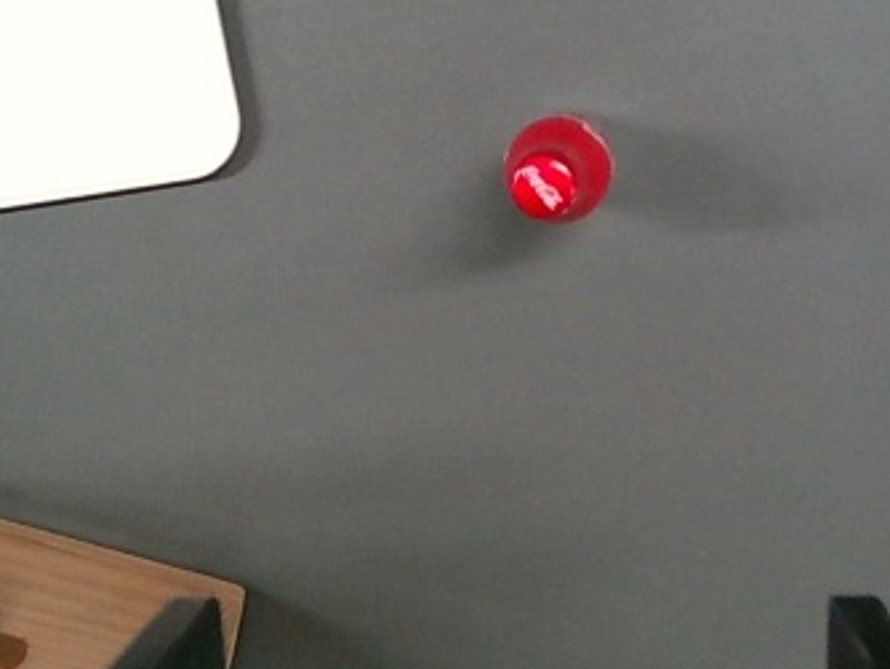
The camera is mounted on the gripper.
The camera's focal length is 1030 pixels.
The three-part move needed to put the fingertips on the red bottle at pixel (560, 171) is 0.0 centimeters to the right, 5.5 centimeters up and 29.2 centimeters forward.
